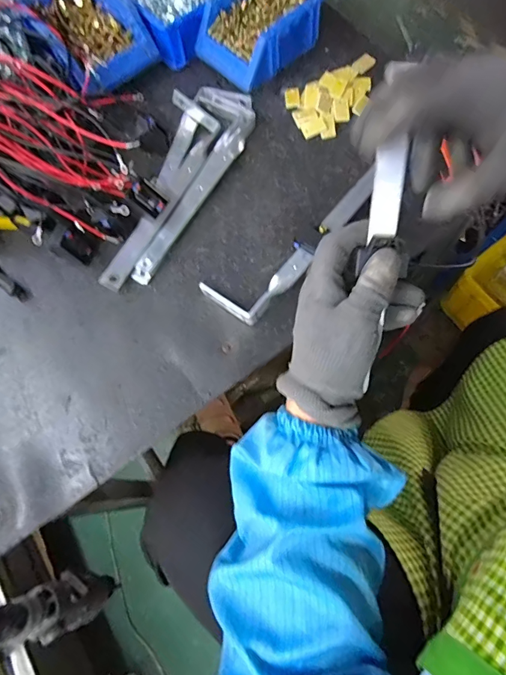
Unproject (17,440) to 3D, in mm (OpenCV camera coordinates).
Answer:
(-225, 97, 419)

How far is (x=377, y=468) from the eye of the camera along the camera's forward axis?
0.280m

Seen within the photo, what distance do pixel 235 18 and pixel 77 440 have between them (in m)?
0.543

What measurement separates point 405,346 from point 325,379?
39.55 inches

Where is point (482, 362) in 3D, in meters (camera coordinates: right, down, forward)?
(0.367, 0.039, 0.648)

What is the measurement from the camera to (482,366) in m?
0.643

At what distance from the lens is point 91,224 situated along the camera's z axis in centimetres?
44.8

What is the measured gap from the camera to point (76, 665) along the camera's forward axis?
42.0 centimetres

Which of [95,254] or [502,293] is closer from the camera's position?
[95,254]

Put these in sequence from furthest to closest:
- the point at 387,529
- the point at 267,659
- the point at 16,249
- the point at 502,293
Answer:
the point at 502,293 > the point at 16,249 > the point at 387,529 > the point at 267,659

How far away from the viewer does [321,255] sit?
313mm

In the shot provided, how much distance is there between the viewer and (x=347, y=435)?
29.4 cm

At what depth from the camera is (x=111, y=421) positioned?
0.420 meters

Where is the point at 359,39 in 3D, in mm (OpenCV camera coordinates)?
(147, -412, 538)

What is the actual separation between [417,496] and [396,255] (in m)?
0.319

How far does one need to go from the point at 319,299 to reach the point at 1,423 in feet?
1.112

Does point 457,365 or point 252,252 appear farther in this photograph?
point 457,365

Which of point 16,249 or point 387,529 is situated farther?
point 16,249

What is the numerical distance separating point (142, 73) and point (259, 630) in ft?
2.114

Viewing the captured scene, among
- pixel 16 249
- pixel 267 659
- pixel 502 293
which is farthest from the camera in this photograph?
pixel 502 293

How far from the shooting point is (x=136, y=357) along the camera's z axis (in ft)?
1.440

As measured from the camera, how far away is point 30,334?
0.456m

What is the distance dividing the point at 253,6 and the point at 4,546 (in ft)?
2.188
